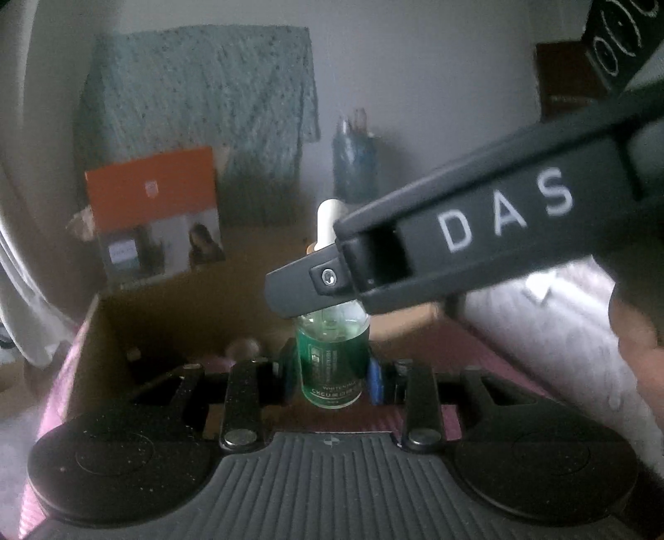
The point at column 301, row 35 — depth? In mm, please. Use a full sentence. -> The distance between the lens and the point at column 301, row 35 is 1356 mm.
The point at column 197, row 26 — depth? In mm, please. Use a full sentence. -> The distance between the lens and the point at column 197, row 26 is 1121 mm.
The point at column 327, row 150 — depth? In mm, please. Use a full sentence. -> The distance between the lens and the point at column 327, row 150 is 1664 mm.
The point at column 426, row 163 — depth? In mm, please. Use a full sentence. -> The distance between the lens and the point at column 426, row 163 is 1935 mm.
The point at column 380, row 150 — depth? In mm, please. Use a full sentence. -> The distance between the lens and the point at column 380, row 150 is 1788 mm.
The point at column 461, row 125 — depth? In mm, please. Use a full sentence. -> The distance between the lens and the point at column 461, row 125 is 1935 mm.
